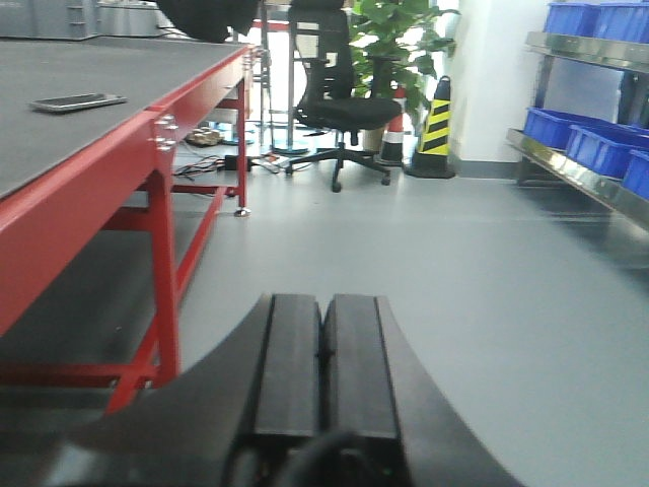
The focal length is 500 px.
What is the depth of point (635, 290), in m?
1.965
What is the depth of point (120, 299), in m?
1.766
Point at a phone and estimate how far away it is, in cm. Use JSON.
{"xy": [53, 106], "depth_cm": 79.6}
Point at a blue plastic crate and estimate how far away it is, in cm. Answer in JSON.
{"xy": [636, 178], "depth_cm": 198.9}
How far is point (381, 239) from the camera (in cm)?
233.3
